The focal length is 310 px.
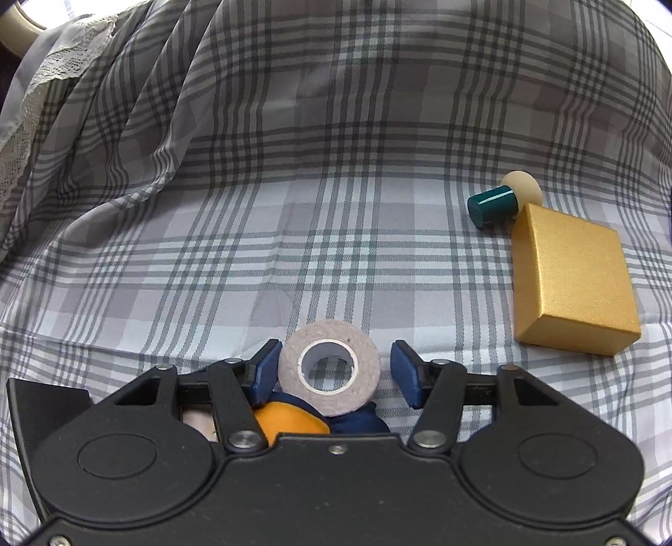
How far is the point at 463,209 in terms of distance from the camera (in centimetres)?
22.3

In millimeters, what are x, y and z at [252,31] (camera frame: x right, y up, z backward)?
(-64, 179, -173)

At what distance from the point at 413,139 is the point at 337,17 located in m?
0.115

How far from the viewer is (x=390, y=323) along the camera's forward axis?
0.179 m

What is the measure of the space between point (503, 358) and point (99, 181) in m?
0.417

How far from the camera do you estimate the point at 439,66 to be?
186 millimetres

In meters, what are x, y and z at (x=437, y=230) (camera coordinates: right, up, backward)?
(0.070, 0.031, -0.213)

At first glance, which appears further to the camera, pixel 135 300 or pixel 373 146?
pixel 373 146

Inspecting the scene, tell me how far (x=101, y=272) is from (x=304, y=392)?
21.5 cm

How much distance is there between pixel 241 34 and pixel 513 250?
25.2 centimetres

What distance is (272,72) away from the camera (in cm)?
19.8

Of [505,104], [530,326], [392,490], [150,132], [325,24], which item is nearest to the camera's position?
[392,490]

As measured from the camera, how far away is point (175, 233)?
227 millimetres

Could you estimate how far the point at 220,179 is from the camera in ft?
0.812

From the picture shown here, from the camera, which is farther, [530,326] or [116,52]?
[116,52]

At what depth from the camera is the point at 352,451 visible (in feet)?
0.171

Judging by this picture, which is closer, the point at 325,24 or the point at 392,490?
the point at 392,490

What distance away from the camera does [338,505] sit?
0.039m

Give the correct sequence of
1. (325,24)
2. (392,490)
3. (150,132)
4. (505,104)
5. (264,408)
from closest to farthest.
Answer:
(392,490), (264,408), (325,24), (505,104), (150,132)

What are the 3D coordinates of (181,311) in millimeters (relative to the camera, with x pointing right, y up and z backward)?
(-106, -25, -190)

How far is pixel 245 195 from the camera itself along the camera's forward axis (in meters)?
0.240

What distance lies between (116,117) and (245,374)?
0.934 ft

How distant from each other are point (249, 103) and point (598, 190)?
0.331 metres
